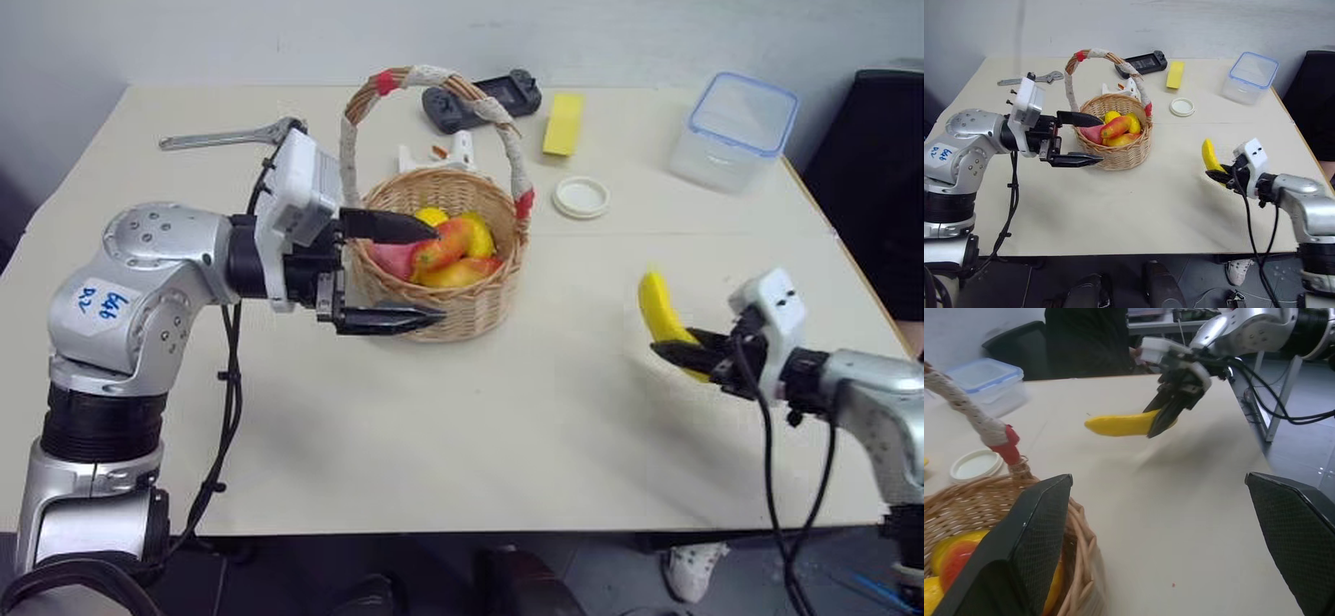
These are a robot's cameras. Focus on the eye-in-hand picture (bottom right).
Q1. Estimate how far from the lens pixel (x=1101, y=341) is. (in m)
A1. I'd say 0.969 metres.

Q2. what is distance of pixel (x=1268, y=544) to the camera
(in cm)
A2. Close to 8.8 centimetres.

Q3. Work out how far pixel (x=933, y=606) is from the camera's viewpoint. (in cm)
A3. I'd estimate 21.2 centimetres.

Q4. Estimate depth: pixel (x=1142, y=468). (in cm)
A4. Roughly 39.8 centimetres.

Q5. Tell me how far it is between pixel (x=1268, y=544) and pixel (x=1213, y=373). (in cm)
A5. Approximately 30.0 centimetres.

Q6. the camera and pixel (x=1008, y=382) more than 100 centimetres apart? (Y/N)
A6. N

